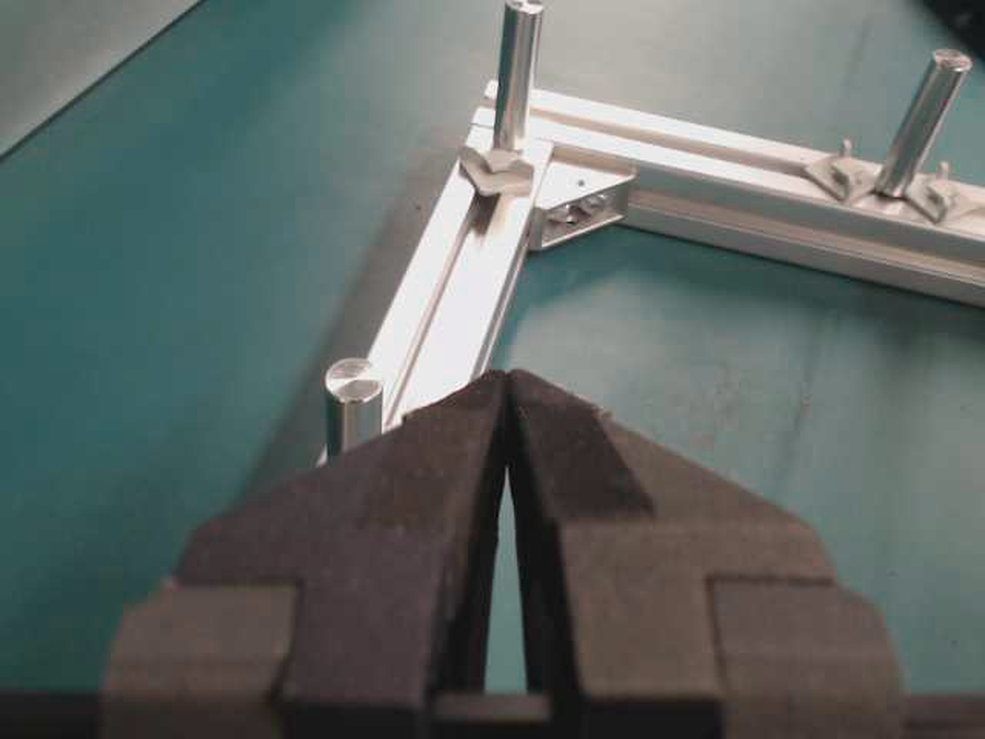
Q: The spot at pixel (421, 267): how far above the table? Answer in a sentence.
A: Its height is 2.9cm.
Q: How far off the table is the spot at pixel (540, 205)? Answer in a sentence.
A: It's 2.3cm up.
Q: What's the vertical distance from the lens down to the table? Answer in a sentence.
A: It's 22.8cm up.
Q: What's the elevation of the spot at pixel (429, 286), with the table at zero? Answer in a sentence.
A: Its height is 2.9cm.
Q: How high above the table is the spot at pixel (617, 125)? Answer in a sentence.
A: Its height is 2.7cm.
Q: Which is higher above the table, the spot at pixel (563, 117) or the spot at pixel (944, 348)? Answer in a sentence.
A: It's the spot at pixel (563, 117).
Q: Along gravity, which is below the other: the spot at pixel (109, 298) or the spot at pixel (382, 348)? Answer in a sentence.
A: The spot at pixel (109, 298) is lower.
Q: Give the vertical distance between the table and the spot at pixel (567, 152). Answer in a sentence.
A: Its height is 2.4cm.
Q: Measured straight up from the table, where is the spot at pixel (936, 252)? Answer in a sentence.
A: Its height is 1.8cm.
